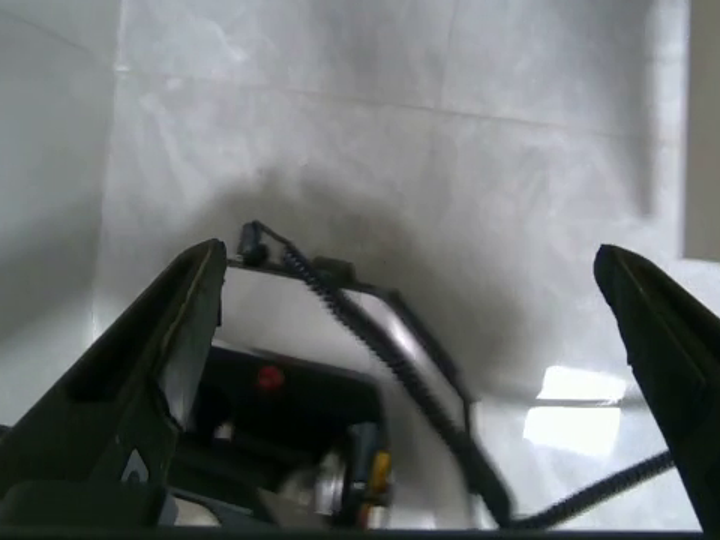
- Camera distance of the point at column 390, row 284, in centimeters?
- 78.4 centimeters
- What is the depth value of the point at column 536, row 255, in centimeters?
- 73.1 centimeters
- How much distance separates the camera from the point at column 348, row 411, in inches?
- 21.5 inches
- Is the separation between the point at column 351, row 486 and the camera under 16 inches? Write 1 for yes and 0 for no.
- 0
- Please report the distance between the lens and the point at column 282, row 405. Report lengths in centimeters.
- 56.7 centimeters
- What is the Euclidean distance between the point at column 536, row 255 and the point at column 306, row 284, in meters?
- 0.379 meters
